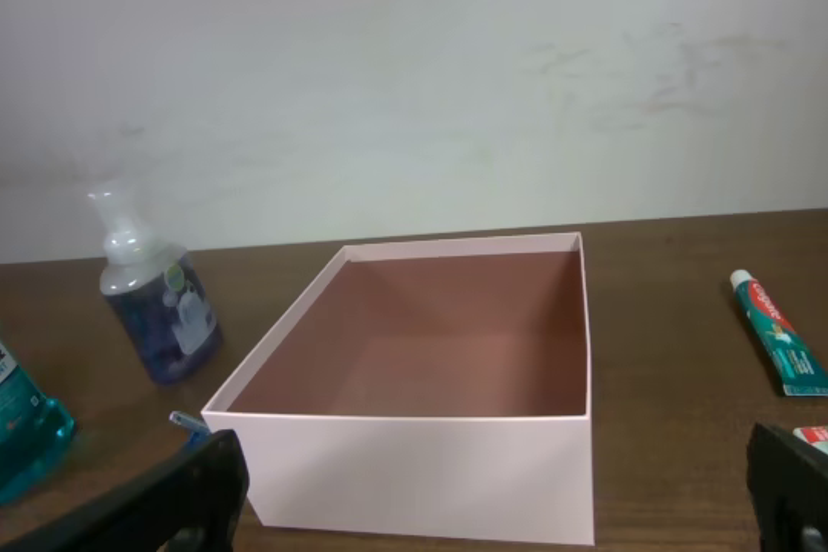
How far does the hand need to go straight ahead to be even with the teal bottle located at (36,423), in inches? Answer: 7.9in.
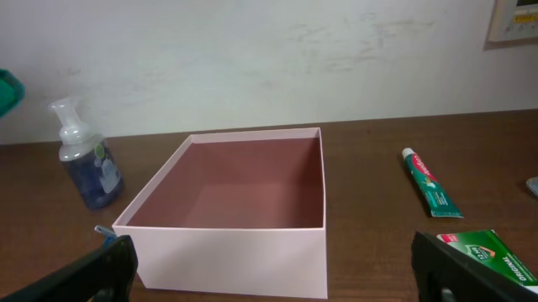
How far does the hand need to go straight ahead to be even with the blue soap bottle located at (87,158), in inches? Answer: 11.4in.
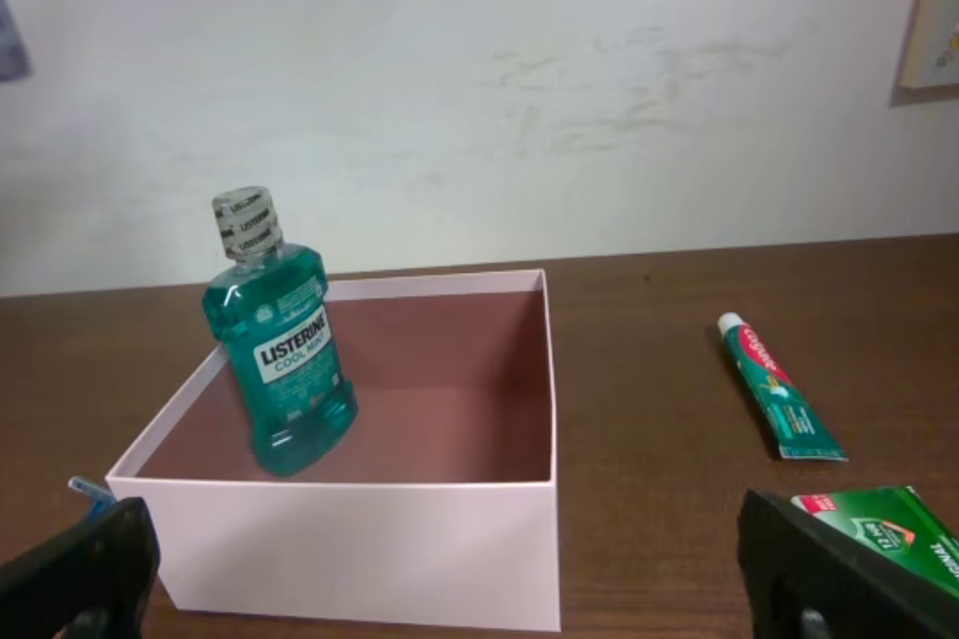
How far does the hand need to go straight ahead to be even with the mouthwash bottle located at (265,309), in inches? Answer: 8.6in.
